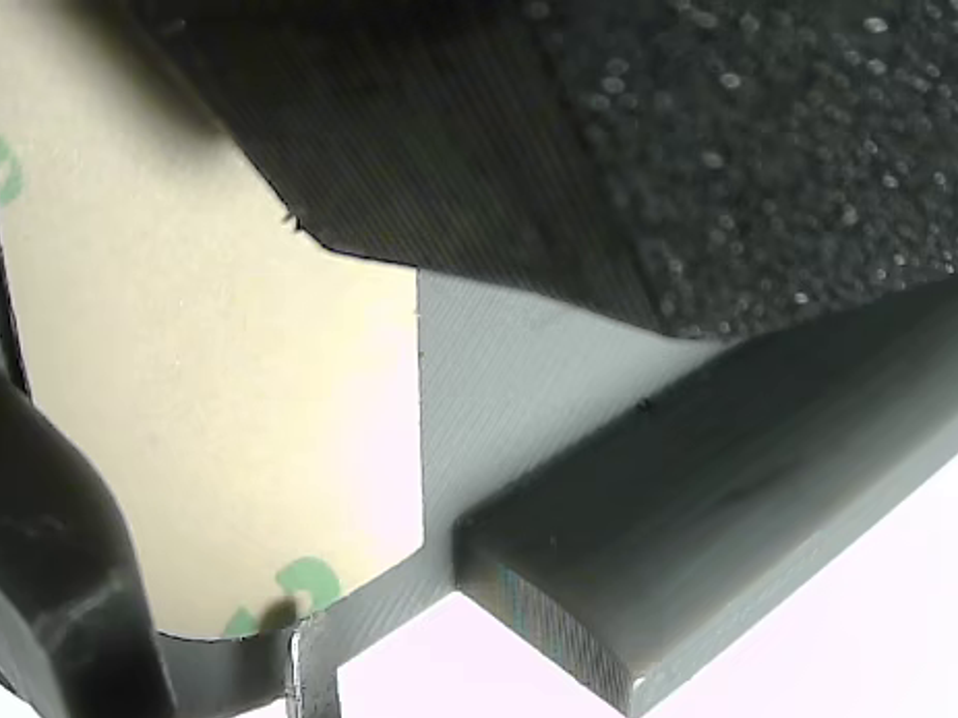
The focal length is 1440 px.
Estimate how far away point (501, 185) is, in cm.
6.1
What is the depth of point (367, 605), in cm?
11.8
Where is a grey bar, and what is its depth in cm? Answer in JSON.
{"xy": [642, 549], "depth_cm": 12.1}
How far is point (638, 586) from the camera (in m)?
0.118
